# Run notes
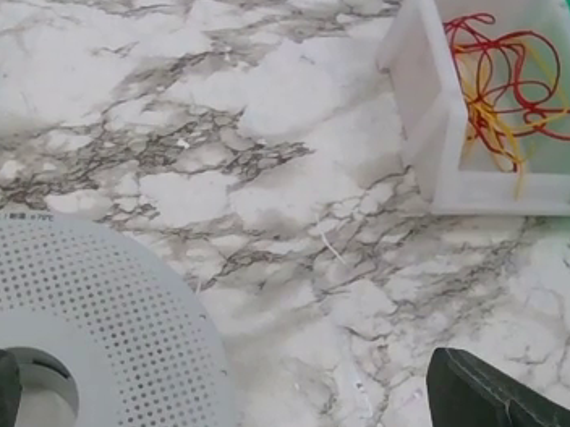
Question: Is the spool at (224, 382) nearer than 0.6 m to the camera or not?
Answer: Yes.

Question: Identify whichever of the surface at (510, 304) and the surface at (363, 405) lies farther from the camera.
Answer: surface at (510, 304)

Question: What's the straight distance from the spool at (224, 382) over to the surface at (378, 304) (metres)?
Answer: 0.152

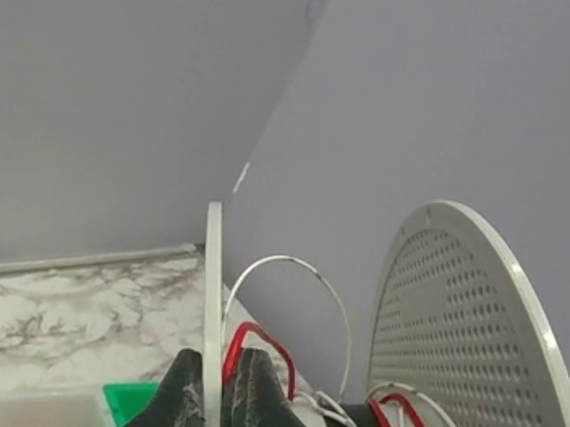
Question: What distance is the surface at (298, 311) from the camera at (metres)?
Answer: 1.034

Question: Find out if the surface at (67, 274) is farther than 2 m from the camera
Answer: No.

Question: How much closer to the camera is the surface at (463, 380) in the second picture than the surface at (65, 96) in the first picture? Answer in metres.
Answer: 0.294

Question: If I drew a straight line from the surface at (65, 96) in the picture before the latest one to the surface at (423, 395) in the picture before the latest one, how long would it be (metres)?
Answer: 0.304

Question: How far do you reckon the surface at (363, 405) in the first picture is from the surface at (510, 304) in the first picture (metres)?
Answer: 0.135

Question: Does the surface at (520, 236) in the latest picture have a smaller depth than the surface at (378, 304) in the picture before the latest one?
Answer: No.

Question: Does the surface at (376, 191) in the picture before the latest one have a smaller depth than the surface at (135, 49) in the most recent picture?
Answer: Yes.

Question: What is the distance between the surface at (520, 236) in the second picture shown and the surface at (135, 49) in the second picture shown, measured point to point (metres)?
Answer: 0.493

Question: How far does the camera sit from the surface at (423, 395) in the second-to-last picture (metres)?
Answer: 0.429

